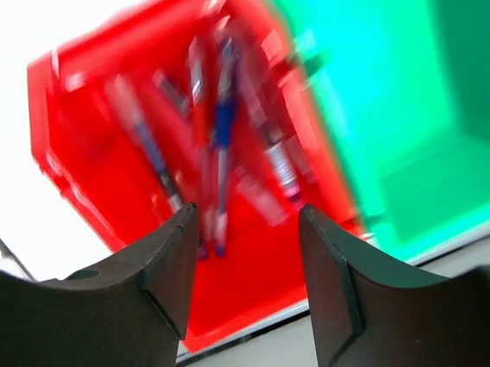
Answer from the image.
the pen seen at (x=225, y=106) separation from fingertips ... 84 mm
